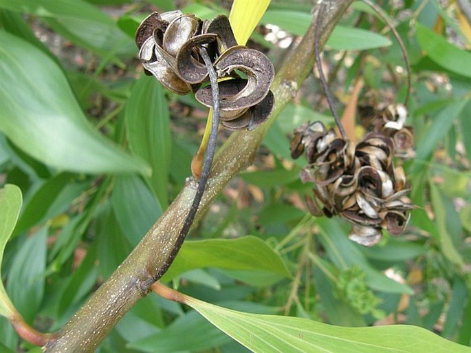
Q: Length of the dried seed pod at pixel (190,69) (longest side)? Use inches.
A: 2.0
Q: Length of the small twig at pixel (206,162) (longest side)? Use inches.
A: 3.0
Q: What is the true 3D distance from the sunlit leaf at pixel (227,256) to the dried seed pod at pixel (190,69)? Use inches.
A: 4.3
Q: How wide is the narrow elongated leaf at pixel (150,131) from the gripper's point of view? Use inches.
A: 0.8
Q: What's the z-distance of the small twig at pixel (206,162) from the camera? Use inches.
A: 10.6
